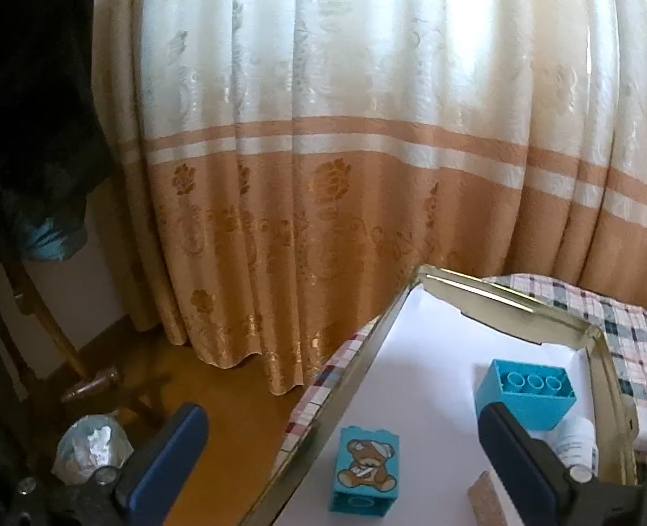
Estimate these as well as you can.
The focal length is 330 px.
**Tell me the distance from the viewpoint to the spot at (606,318).**
30 centimeters

**Tell me the distance from the viewpoint to the spot at (483,400).**
19 centimeters

**Tell me the distance from the viewpoint to the spot at (468,128).**
47 centimeters

**Tell me the distance from the viewpoint to the spot at (402,301).**
28 centimeters

**Tell me the distance from the viewpoint to the spot at (231,203).**
77 centimeters

**Tell me the distance from the viewpoint to the spot at (605,295).**
34 centimeters

**Let me know the depth of the spot at (498,141).**
41 centimeters

**Can you measure the spot at (605,295) to the spot at (402,301)?**
34 centimeters

